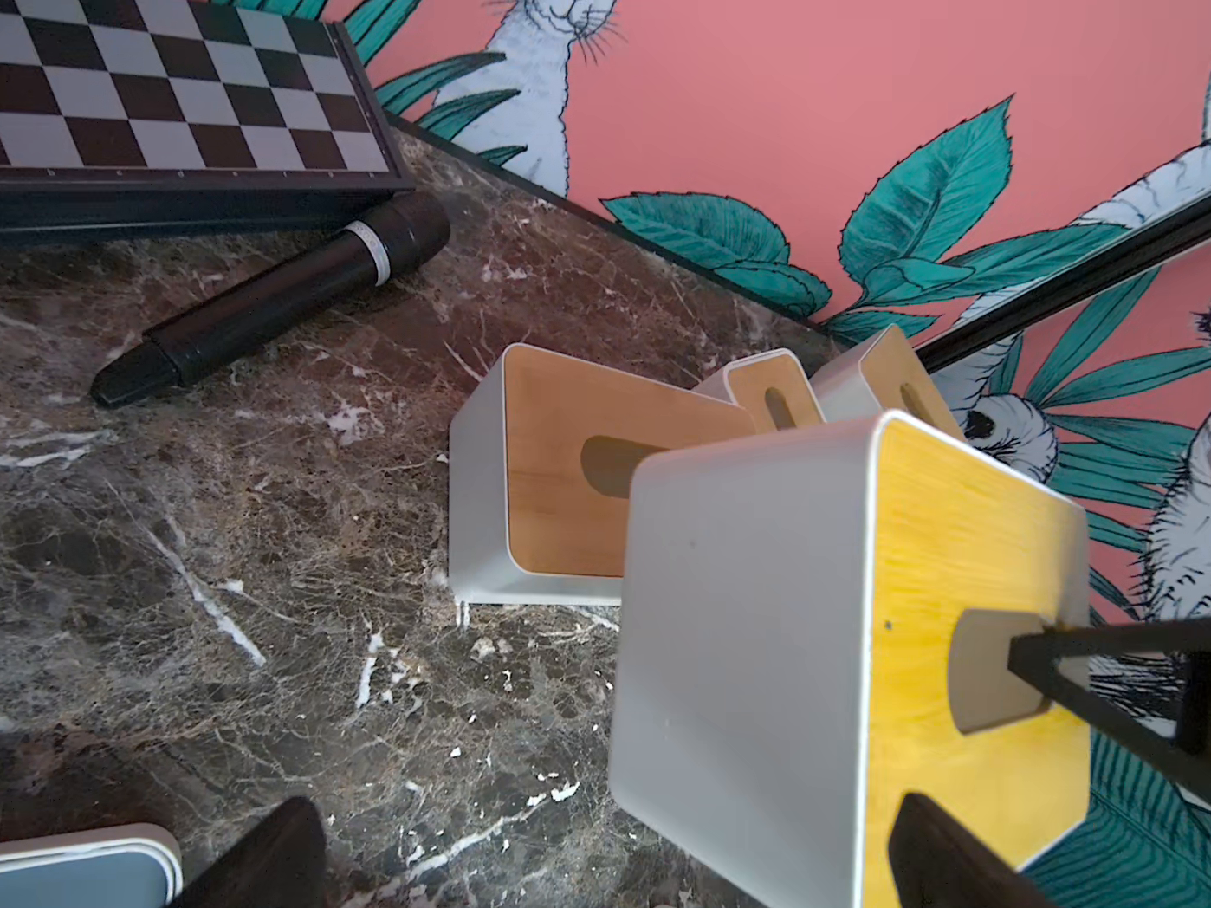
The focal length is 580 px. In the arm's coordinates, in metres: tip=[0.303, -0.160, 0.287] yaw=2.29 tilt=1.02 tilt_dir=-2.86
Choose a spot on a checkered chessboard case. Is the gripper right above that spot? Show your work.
Checkered chessboard case: at (74, 115)
Going straight down, the gripper lands at: (297, 789)
Error right in the image ~ -0.168 m
Error up in the image ~ 0.296 m
Image right, in the arm's axes = (cos(yaw), sin(yaw)) = (cos(2.29), sin(2.29)) = (-0.659, 0.752)
Image up, in the arm's axes = (-sin(yaw), cos(yaw)) = (-0.752, -0.659)
Move = error right * image right + error up * image up = -0.168 * (-0.659, 0.752) + 0.296 * (-0.752, -0.659) = (-0.112, -0.321) m
Target = tip + move = (0.303, -0.160) + (-0.112, -0.321) = (0.191, -0.481) m
Distance to move = sqrt((-0.112)**2 + (-0.321)**2) = 0.340 m
Lined up (within 0.02 m)? 0.340 >= 0.02, so no
